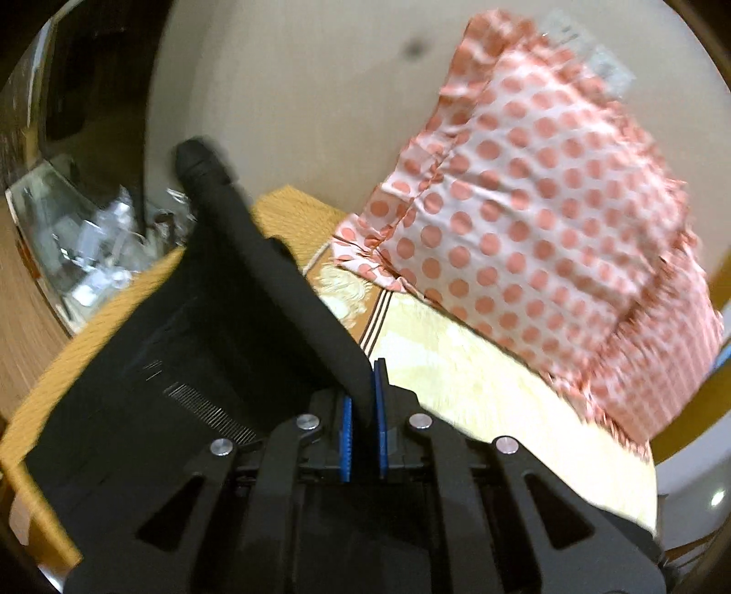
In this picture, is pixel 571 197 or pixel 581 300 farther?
pixel 581 300

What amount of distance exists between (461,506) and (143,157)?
24.93 inches

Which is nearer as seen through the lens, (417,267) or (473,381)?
(473,381)

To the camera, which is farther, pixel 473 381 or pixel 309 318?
pixel 473 381

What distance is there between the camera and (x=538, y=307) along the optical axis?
1.102 feet

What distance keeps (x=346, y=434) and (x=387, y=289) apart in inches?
11.95

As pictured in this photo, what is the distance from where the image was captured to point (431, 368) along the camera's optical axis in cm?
31.1

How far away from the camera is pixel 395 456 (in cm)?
6.5

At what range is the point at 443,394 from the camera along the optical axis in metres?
0.293

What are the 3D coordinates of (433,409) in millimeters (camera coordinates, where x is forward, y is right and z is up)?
(275, 72, -117)

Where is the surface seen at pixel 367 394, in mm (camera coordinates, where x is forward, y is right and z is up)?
(98, 1, -35)

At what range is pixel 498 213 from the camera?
0.307 meters

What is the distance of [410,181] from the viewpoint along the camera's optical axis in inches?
14.56

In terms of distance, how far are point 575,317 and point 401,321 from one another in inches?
10.54

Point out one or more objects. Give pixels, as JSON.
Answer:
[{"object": "black pants", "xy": [192, 329]}]

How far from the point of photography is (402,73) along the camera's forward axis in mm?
329

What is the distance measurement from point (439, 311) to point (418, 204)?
5.90 inches

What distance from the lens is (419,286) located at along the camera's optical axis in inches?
15.04
